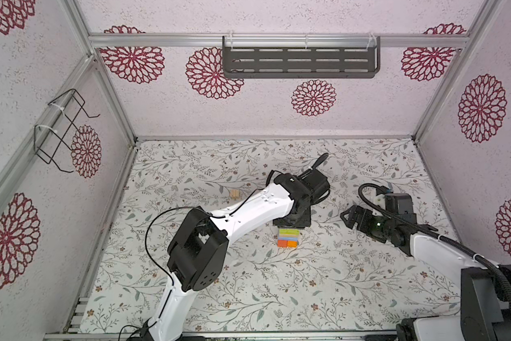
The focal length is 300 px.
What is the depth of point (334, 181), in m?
1.106
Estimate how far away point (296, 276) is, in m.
0.881
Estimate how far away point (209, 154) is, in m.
1.193
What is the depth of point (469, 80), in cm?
98.6
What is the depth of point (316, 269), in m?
0.897
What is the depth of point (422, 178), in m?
1.113
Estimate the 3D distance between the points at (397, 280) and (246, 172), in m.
0.603
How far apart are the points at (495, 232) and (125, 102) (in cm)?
130.5
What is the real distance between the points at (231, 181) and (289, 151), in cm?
26.5
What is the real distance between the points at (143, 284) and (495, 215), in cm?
104.2
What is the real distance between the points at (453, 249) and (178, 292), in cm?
51.0
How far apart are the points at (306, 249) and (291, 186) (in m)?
0.364
